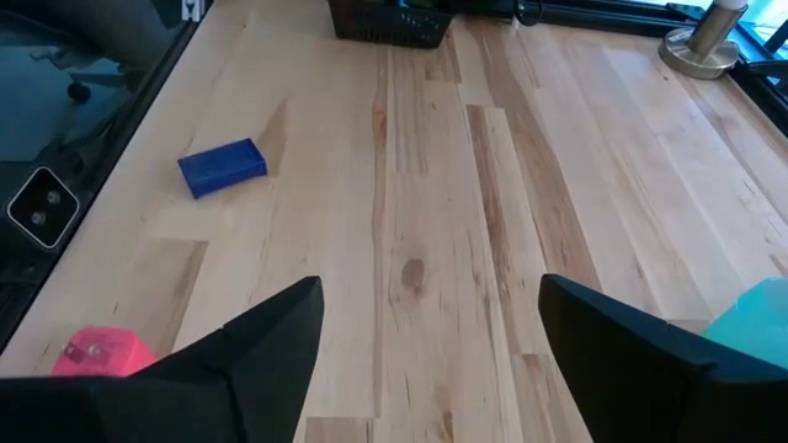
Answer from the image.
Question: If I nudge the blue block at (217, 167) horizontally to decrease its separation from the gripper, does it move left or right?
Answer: right

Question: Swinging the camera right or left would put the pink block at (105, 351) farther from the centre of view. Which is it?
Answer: right

